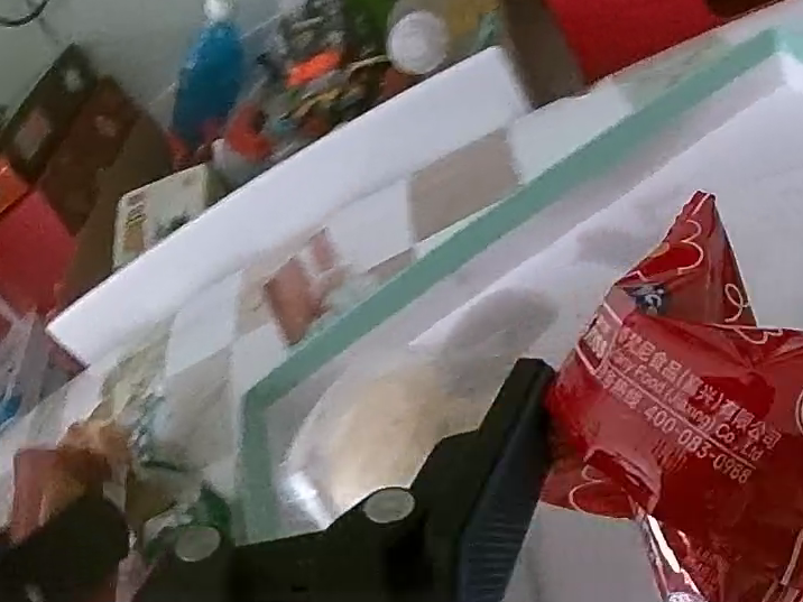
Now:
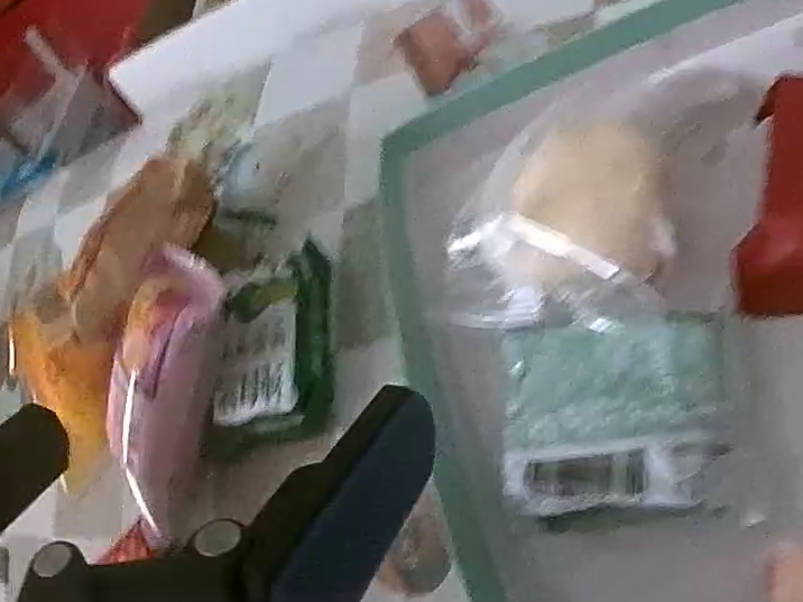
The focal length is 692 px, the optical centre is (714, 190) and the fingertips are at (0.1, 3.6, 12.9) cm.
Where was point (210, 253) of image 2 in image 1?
[136, 500]
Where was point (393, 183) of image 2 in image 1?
[257, 435]
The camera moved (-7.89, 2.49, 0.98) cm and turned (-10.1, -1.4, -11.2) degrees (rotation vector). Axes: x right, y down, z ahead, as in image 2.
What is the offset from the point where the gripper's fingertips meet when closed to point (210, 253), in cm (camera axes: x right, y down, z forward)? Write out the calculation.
Same point in image 1: (136, 500)
Lens distortion: too large to triangulate
Estimated depth ~ 23.2 cm
Right of the camera ~ -21.0 cm
Down from the camera ~ 2.6 cm
From the fingertips = (right, down, depth) - fingertips = (-21.0, 2.6, 23.2) - (0.1, 3.6, 12.9) = (-21.1, -1.0, 10.3) cm
Between the fingers? no
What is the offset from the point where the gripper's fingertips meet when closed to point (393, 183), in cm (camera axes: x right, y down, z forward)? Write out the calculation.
Same point in image 1: (257, 435)
Lens distortion: too large to triangulate
Estimated depth ~ 23.3 cm
Right of the camera ~ -11.7 cm
Down from the camera ~ -0.3 cm
From the fingertips = (right, down, depth) - fingertips = (-11.7, -0.3, 23.3) - (0.1, 3.6, 12.9) = (-11.8, -3.9, 10.4) cm
Between the fingers? no
